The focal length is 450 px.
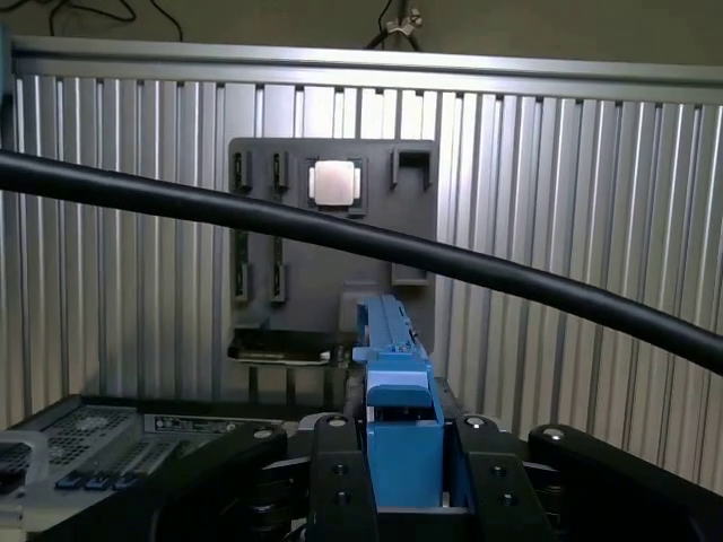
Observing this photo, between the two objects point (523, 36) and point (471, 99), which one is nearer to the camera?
point (471, 99)

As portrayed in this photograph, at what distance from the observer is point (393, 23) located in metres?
0.880

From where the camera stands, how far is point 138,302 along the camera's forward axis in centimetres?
45.6

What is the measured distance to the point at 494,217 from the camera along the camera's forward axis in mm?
451

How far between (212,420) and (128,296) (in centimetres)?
15.4

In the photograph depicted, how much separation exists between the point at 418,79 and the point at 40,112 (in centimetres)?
37.9

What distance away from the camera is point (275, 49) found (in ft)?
1.419

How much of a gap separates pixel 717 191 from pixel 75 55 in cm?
66.1

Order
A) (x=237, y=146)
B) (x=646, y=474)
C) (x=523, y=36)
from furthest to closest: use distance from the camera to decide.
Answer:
1. (x=523, y=36)
2. (x=237, y=146)
3. (x=646, y=474)

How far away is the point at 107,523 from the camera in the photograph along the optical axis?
0.239 feet

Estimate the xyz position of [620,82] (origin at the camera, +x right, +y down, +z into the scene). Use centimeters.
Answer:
(26.0, -19.4, 44.1)

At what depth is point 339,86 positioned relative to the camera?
1.438 feet

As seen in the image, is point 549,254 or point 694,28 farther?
point 694,28

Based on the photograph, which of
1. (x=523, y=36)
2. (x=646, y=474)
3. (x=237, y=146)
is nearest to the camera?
(x=646, y=474)

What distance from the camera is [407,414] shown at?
120 mm

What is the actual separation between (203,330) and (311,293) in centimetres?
11.9

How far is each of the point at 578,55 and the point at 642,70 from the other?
40.18 inches

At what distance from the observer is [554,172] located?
1.465ft

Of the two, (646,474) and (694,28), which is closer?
(646,474)

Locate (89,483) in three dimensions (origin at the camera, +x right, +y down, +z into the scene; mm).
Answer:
(-196, 150, 317)

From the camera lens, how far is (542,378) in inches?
18.19

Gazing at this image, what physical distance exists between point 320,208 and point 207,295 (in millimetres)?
146

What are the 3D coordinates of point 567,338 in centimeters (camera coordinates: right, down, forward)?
(21.4, 6.5, 45.8)
